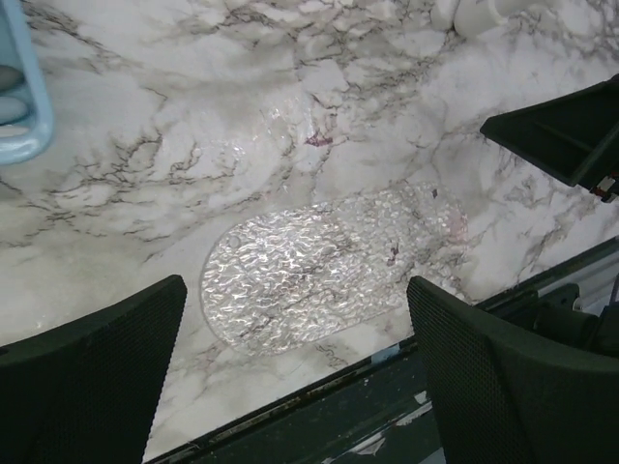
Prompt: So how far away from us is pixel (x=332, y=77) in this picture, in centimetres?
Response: 32.6 centimetres or so.

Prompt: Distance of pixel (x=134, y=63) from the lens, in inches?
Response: The depth is 9.8 inches.

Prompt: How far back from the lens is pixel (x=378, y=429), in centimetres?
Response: Depth: 37.7 centimetres.

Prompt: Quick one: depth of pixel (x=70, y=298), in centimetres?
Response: Roughly 24.0 centimetres from the viewpoint.

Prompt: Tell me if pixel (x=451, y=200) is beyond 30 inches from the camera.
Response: no

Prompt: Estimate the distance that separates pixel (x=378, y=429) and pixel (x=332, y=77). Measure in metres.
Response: roughly 0.338 metres

